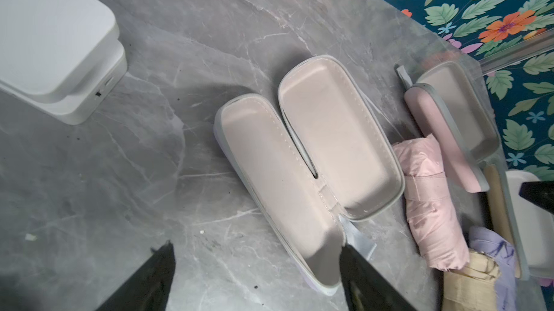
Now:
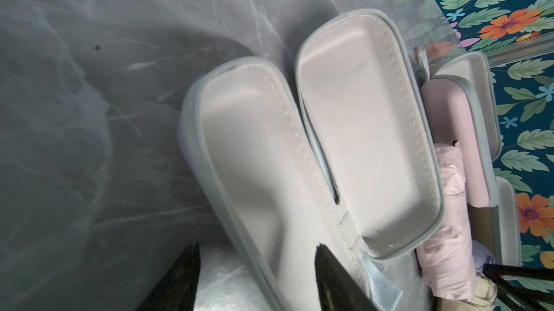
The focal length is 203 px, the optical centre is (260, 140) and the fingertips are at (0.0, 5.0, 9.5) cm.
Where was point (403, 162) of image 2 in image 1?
[369, 150]
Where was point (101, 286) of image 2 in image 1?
[183, 204]
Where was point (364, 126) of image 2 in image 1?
[331, 126]
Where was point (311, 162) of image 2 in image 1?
[293, 151]
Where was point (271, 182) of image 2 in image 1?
[268, 162]
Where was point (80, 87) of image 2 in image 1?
[172, 117]
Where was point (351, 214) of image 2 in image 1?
[329, 187]
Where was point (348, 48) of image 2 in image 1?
[315, 78]
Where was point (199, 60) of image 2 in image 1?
[222, 98]
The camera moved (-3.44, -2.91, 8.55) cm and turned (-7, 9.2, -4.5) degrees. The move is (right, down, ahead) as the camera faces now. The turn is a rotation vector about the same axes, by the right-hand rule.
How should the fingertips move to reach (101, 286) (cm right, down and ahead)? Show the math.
Same point in image 1: (183, 204)
Lens distortion: small
Without the rotation = (183, 204) rotated by (7, -9.2, 4.5) degrees = (142, 174)
Disparity in y = 174 - 286 = -112 px
Pixels from centre = 174 - 140 = 34 px
Depth = (focal length * move down - pixels from centre * move ahead) / disparity = (203 * (-2.91) - 34 * 8.55) / (-112) = (-590.73 - 290.7) / (-112) = -881.43 / (-112) = 7.9 cm
Right of the camera: about -6.2 cm
Down from the camera: about 5.3 cm
Offset = (right, down, depth) - fingertips = (-6.2, 5.3, 7.9) - (0.0, 5.0, 9.5) = (-6.2, 0.3, -1.6) cm
If I closed now, would that point be between the fingertips? no
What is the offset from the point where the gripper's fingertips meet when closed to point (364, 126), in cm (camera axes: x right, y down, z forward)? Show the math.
Same point in image 1: (331, 126)
Lens distortion: small
Without the rotation = (331, 126) rotated by (7, -9.2, 4.5) degrees = (299, 106)
Disparity in x = 299 - 364 = -65 px
Pixels from centre = 299 - 260 = 39 px
Depth = (focal length * move right - pixels from centre * move ahead) / disparity = (203 * (-3.44) - 39 * 8.55) / (-65) = (-698.32 - 333.45) / (-65) = -1031.77 / (-65) = 15.9 cm
Right of the camera = (x - centre x) * depth / focal length = (364 - 260) * 15.9 / 203 = 8.1 cm
Down from the camera = (y - centre y) * depth / focal length = (126 - 140) * 15.9 / 203 = -1.1 cm
Offset = (right, down, depth) - fingertips = (8.1, -1.1, 15.9) - (0.0, 5.0, 9.5) = (8.1, -6.1, 6.4) cm
If I closed now, would that point be between the fingertips? no
